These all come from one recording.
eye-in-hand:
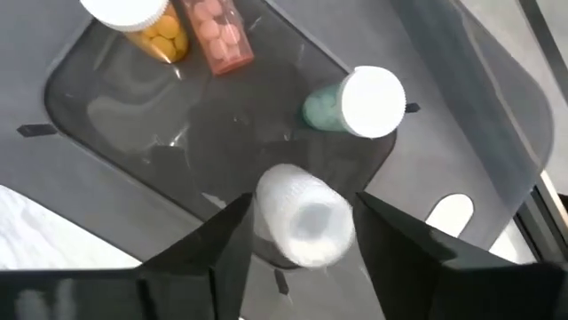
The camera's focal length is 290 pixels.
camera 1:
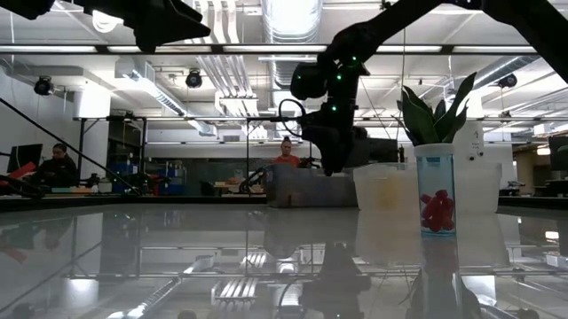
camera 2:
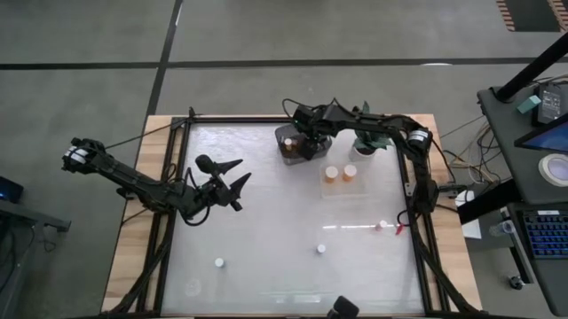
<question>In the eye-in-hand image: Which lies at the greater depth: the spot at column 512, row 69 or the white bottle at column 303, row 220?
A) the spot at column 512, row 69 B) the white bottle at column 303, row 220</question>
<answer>A)</answer>
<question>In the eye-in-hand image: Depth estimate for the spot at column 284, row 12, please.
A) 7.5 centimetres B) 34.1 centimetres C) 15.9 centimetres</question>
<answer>C)</answer>
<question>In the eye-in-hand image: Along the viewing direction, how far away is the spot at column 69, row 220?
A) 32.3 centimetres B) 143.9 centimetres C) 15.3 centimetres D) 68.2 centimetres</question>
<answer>C)</answer>
